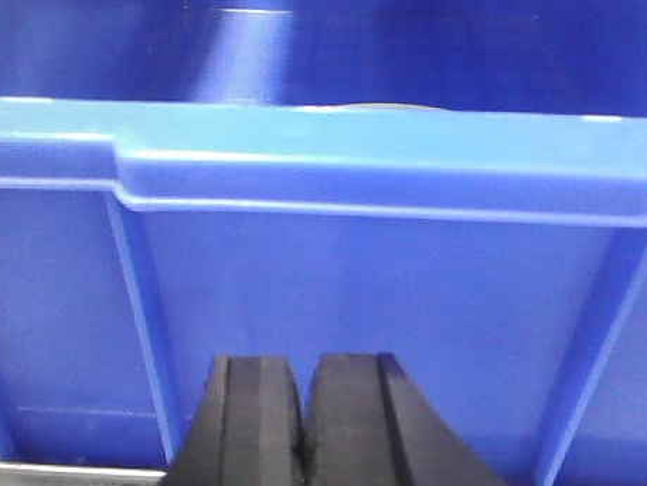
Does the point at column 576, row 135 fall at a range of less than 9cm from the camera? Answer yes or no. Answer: No.
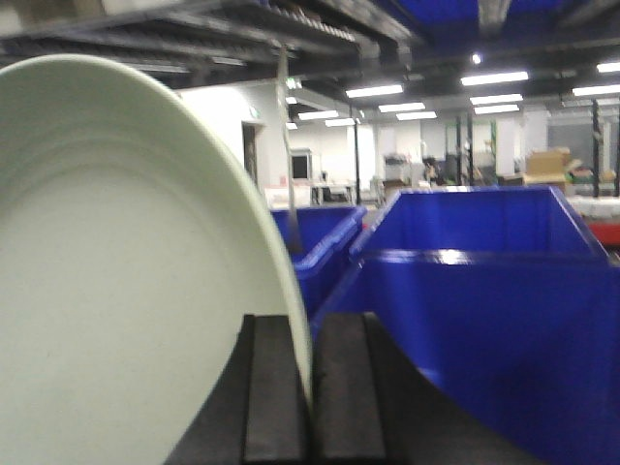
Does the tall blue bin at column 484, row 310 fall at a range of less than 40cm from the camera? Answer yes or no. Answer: No.
